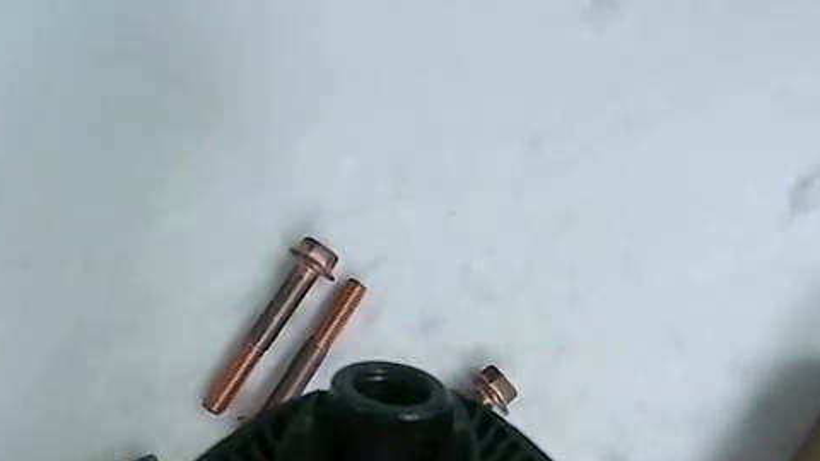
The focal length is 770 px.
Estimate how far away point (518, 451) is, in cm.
11.2
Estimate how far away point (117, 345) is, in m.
0.281
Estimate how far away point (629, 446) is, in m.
0.293
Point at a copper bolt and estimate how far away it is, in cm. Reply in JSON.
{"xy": [316, 260], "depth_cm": 27.6}
